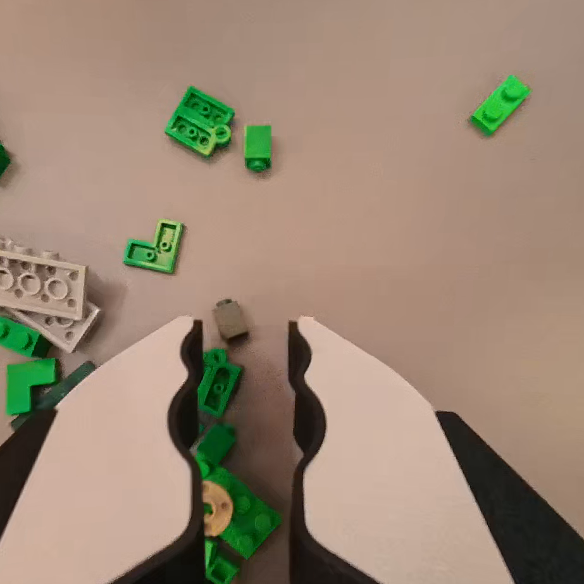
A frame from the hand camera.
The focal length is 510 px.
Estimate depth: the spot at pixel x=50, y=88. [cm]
about 16.8 cm
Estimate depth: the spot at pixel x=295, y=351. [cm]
about 12.0 cm
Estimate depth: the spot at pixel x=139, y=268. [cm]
about 15.9 cm
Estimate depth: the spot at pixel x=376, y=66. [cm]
about 17.0 cm
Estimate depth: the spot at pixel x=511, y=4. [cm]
about 17.4 cm
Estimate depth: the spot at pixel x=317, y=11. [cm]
about 17.3 cm
